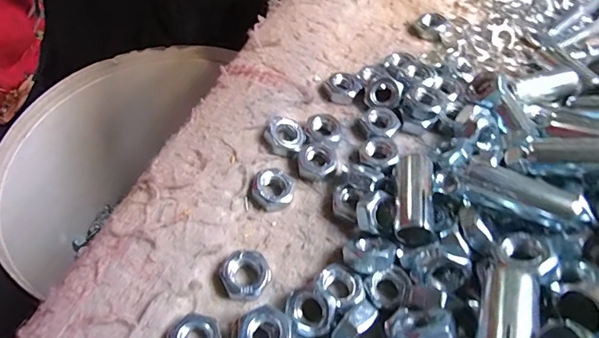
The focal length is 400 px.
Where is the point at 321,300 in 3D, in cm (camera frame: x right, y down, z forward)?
(0.7, 4.3, 12.9)

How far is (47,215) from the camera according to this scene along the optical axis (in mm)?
417

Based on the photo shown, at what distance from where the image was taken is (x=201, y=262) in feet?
0.464

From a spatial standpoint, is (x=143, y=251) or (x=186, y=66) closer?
(x=143, y=251)

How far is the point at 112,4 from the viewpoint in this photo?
40.1cm

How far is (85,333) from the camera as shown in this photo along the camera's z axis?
0.121 meters

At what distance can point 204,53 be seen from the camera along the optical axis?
0.451 m

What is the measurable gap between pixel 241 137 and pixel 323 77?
0.060 metres

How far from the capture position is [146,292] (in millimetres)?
132

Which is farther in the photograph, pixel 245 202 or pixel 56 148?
pixel 56 148

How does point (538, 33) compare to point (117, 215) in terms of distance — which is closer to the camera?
point (117, 215)

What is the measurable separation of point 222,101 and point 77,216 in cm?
36.1

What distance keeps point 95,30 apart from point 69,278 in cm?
35.2

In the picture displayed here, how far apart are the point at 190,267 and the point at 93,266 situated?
0.034 metres

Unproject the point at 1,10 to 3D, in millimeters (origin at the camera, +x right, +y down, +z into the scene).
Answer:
(-197, -104, 258)

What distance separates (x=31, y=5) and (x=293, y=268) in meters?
0.282

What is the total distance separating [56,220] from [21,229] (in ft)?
0.149

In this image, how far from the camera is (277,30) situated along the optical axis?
0.742 feet

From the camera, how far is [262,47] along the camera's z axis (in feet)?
0.704

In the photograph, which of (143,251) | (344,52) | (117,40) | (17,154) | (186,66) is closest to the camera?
(143,251)

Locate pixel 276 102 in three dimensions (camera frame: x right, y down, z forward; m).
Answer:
(-0.012, -0.031, 0.192)

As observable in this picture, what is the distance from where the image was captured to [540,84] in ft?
0.672

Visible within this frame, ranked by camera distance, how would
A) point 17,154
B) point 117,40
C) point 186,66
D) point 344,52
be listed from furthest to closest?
point 186,66
point 117,40
point 17,154
point 344,52
